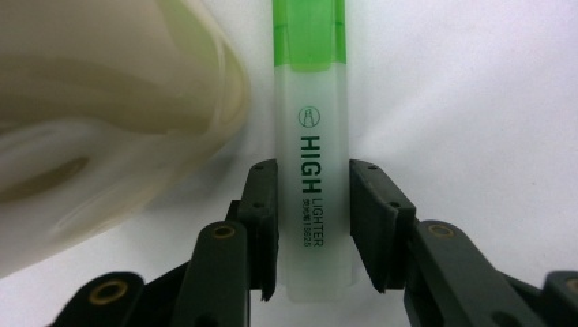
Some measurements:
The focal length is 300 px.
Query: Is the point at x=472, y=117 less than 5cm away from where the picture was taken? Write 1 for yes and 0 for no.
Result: 0
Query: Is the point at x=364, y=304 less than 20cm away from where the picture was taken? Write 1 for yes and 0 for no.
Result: 1
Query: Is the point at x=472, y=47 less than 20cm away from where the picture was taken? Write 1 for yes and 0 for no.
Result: 1
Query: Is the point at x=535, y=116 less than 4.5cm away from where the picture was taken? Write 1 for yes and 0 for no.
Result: 0
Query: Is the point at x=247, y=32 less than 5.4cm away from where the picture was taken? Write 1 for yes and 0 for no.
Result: 0
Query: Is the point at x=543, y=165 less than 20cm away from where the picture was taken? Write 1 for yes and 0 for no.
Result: 1
